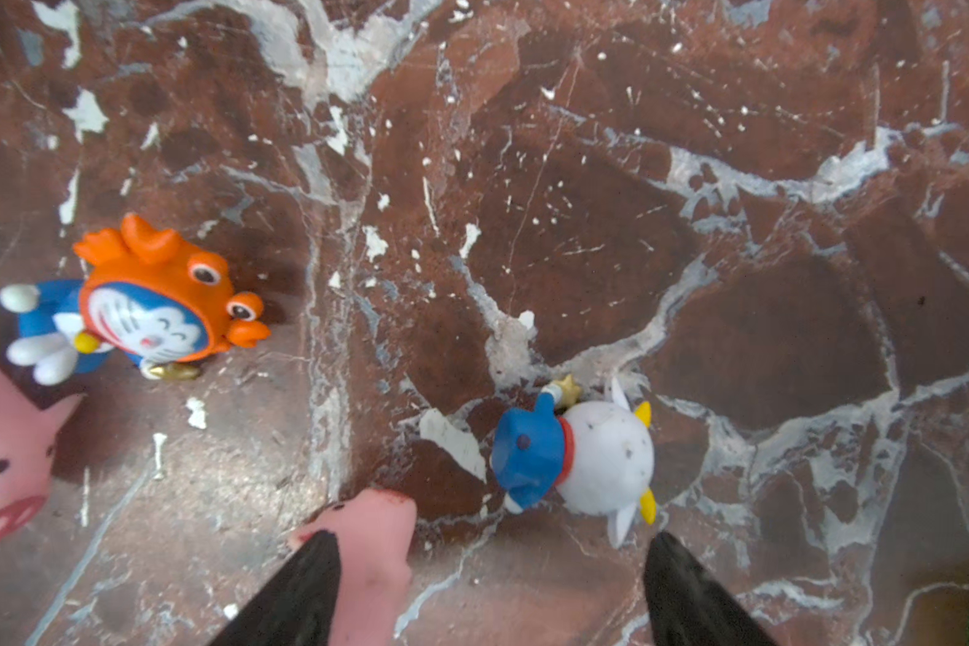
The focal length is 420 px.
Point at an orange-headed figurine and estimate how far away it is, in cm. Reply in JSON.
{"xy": [156, 304], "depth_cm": 9.1}
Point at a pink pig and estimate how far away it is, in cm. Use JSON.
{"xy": [369, 522], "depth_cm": 11.7}
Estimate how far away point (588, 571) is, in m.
0.14
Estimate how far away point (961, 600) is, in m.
0.15
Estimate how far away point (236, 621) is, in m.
0.07
